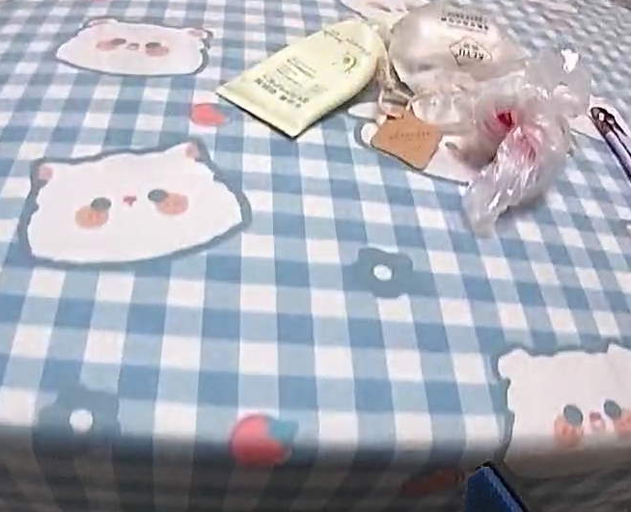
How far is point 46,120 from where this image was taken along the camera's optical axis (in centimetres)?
30.3

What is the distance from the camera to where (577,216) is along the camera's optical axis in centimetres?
33.4

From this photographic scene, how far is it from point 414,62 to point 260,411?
9.96 inches

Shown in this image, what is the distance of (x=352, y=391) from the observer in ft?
0.738

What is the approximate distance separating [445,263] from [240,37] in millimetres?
228

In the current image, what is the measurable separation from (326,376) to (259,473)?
0.150 ft

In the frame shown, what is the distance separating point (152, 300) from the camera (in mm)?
235

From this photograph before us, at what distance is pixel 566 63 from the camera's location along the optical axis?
1.006 feet

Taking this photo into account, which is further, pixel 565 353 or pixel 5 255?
pixel 565 353

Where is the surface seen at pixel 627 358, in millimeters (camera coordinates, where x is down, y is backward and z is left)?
(47, -267, -159)

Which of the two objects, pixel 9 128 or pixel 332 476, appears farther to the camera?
pixel 9 128

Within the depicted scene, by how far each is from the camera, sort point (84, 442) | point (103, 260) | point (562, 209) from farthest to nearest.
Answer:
point (562, 209), point (103, 260), point (84, 442)

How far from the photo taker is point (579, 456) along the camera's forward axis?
23.7 cm

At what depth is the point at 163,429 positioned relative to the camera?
0.651 feet

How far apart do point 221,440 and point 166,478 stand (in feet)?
0.105

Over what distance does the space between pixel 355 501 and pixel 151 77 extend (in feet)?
0.879

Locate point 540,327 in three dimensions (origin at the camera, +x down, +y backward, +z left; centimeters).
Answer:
(3.1, -26.7, -10.8)

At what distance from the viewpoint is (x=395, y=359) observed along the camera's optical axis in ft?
0.784

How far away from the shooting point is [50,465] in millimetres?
198

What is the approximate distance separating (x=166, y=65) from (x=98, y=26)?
0.078 m

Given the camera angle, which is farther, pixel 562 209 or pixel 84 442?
pixel 562 209

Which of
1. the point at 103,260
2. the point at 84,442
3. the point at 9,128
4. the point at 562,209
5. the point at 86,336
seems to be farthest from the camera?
the point at 562,209

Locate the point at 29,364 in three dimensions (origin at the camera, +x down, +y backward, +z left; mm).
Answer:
(40, -203, 107)
